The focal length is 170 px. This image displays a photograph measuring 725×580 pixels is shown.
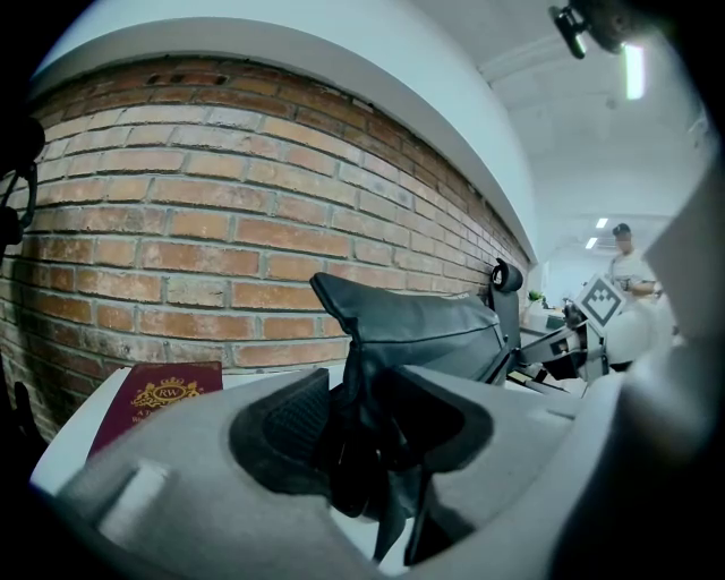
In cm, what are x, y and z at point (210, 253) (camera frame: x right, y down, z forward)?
(-25.9, -5.9, 23.2)

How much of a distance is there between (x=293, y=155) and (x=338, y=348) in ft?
1.41

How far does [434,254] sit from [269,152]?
1.729 ft

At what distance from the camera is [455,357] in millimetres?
135

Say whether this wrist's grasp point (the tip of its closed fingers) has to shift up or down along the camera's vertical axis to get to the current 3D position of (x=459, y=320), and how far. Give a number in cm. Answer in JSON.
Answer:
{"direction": "up", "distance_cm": 2.0}

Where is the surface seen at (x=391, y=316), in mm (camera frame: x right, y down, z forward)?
(20, 20, 117)

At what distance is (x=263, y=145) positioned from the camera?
0.25 meters

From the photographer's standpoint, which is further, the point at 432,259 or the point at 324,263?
the point at 432,259

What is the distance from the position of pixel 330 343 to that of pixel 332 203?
1.010 ft

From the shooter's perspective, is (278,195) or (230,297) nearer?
(230,297)

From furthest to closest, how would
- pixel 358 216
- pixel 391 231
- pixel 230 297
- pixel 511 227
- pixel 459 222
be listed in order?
1. pixel 511 227
2. pixel 459 222
3. pixel 391 231
4. pixel 358 216
5. pixel 230 297

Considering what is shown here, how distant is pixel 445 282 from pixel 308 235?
0.50 meters

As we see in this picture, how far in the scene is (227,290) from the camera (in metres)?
0.25

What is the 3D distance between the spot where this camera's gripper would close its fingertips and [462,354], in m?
0.09

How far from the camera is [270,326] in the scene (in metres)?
0.30

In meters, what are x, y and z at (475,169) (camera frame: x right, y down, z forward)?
(0.426, -0.446, 0.497)

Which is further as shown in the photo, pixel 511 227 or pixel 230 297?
pixel 511 227

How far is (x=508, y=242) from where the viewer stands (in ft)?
3.36

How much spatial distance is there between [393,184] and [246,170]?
13.90 inches

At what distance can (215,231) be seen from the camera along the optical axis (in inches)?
9.14

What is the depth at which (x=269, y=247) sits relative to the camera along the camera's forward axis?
0.936 feet

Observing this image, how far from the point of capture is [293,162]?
28.5cm

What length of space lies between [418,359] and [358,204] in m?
0.36

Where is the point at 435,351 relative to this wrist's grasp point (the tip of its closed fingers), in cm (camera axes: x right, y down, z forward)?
(5.1, -0.2, 1.7)

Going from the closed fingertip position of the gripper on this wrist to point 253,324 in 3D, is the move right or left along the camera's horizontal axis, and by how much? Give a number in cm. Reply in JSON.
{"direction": "left", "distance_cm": 20.9}

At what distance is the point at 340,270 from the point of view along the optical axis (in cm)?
36.5

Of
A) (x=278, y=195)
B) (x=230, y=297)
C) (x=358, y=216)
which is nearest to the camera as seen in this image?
(x=230, y=297)
